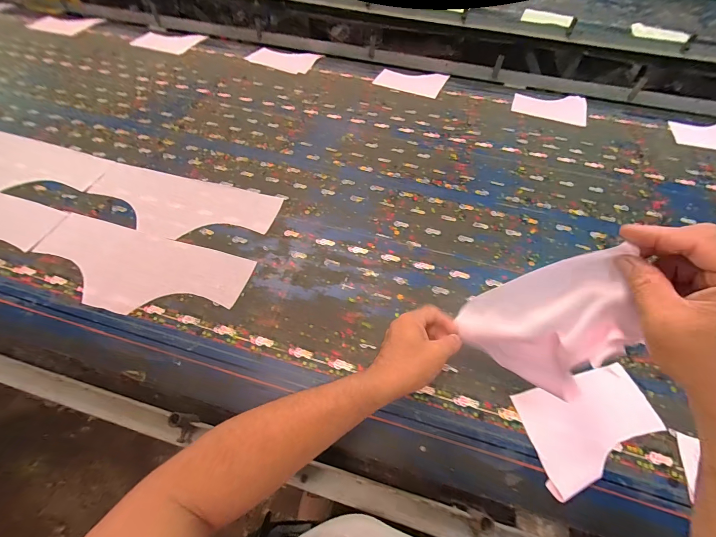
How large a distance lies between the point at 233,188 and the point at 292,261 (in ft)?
0.963

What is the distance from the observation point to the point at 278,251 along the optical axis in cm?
69.9

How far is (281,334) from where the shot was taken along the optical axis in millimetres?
594

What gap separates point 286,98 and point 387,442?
3.493 ft

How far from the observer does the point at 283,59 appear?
48.15 inches

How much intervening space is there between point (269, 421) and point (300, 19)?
2.219m

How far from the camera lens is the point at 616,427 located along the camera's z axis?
1.703 feet

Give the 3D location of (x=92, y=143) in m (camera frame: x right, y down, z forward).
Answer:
(-0.790, -0.371, 0.924)

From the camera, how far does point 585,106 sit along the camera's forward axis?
1.046 metres

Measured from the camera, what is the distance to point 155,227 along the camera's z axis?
0.731 meters

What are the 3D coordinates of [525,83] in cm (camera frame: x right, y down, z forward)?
(62.7, -69.1, 116.0)

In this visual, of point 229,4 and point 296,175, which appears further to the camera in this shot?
point 229,4

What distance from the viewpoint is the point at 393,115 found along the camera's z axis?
3.299 feet

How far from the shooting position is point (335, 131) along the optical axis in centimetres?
95.1

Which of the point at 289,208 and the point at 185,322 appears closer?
the point at 185,322

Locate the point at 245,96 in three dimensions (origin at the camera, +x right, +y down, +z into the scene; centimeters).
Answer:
(-38.9, -59.3, 107.0)

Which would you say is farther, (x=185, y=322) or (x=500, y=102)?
(x=500, y=102)

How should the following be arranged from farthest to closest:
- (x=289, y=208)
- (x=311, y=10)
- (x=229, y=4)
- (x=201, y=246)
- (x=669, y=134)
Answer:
(x=229, y=4)
(x=311, y=10)
(x=669, y=134)
(x=289, y=208)
(x=201, y=246)

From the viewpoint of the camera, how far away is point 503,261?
690mm

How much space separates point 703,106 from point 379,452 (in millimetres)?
1516

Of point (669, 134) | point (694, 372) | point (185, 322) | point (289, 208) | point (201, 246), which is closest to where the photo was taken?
point (694, 372)

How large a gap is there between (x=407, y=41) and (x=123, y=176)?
5.077 ft

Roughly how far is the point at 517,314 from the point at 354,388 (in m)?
0.206
